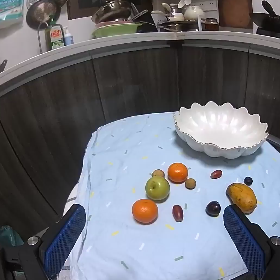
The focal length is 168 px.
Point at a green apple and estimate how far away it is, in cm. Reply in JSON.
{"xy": [157, 188], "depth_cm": 31.4}
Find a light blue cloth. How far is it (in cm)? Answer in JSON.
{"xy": [145, 253], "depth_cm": 24.5}
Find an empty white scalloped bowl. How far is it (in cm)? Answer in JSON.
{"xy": [221, 131], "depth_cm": 52.0}
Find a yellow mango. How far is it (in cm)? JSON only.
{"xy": [242, 197], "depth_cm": 27.7}
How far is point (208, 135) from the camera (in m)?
0.505
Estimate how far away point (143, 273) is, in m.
0.215
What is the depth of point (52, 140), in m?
0.556
